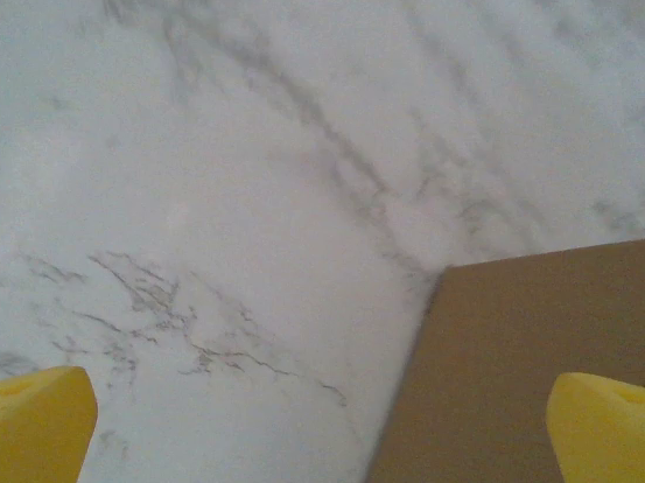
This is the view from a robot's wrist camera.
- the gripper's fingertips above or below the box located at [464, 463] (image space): above
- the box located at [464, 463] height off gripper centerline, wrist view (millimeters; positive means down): 77
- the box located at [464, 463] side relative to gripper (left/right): right
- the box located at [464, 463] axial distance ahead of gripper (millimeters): 40
